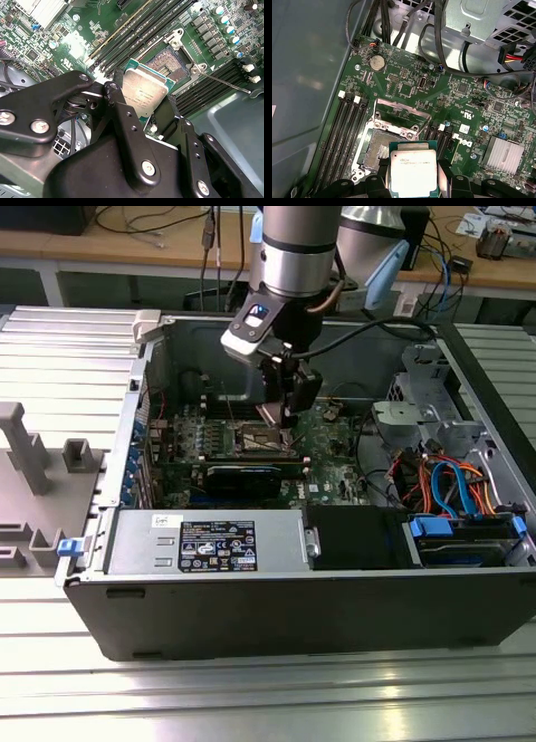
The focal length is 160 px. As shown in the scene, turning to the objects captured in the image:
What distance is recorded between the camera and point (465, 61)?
0.760ft

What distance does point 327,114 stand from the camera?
22.1 centimetres

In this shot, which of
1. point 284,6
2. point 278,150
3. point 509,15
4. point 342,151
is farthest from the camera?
point 342,151

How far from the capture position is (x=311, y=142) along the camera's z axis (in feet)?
0.68

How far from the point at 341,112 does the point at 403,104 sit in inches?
3.33

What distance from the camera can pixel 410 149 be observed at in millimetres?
151

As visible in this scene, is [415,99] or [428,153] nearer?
[428,153]

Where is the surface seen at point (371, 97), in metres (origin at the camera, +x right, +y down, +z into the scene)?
(-0.046, -0.005, 0.225)

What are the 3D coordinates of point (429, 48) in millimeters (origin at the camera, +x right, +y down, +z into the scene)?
(37, -78, 240)

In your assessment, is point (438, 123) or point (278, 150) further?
point (438, 123)

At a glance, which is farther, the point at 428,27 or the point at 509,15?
the point at 428,27

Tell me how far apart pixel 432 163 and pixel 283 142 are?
0.449ft

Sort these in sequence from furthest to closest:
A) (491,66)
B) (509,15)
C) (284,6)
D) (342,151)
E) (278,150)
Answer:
(491,66) → (342,151) → (509,15) → (278,150) → (284,6)

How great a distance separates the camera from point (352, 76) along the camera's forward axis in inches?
8.77

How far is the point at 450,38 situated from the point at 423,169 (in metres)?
0.19

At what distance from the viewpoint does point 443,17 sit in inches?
5.79

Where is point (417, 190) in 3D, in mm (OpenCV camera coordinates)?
(12, 80, 145)

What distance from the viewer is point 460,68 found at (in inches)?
9.52

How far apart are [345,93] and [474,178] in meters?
0.22

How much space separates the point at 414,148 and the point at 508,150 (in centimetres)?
15.7

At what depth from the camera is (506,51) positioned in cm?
18.9

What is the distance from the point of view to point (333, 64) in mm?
191

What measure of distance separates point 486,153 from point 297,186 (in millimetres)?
260
